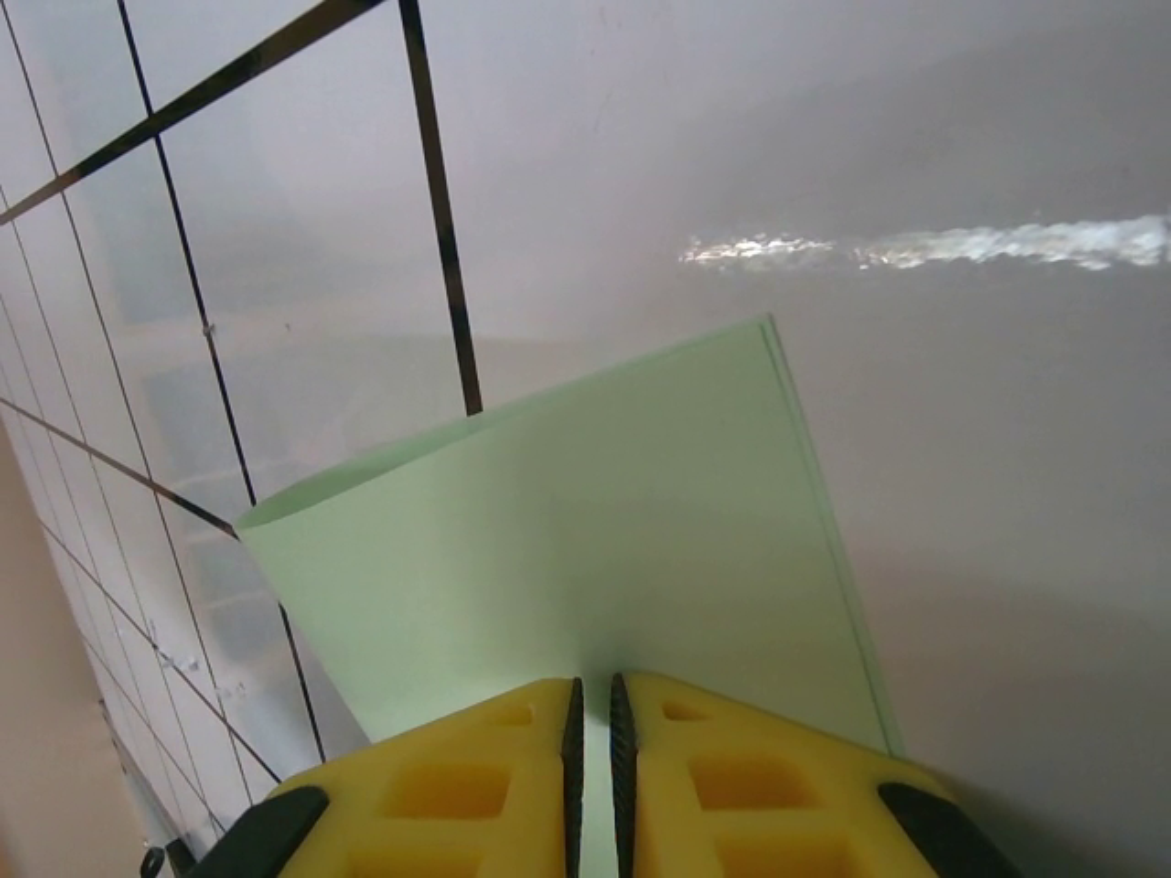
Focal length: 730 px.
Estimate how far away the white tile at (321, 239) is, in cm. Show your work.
True size ≈ 6.0 cm
Opposite edges: (278, 67), (372, 443)
Size in the image = √((372 − 278)² + (443 − 67)²) = 388 px
Distance from the camera = focal length × true size / size in the image = 730 × 6.0 / 388 = 11.3 cm
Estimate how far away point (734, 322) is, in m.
0.067
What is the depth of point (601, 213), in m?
0.074
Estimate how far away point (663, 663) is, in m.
0.085
